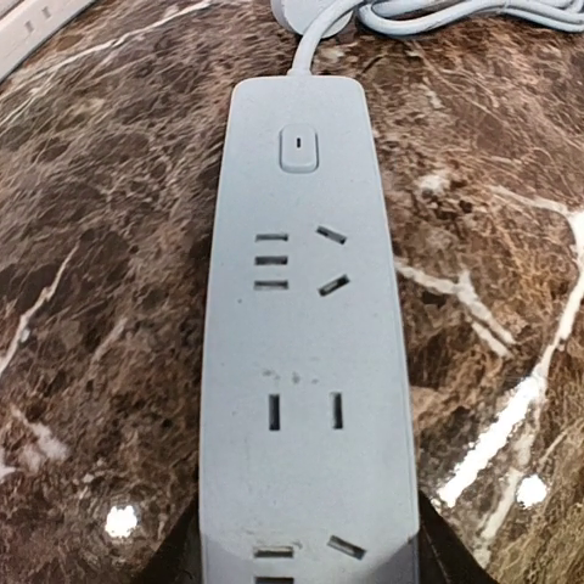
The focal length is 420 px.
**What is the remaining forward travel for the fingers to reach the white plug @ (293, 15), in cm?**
approximately 14.5 centimeters

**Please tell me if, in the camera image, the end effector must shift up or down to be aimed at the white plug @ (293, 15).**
up

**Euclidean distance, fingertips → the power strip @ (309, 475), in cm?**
approximately 2.4 centimeters

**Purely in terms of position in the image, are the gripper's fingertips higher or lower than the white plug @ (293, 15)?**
lower

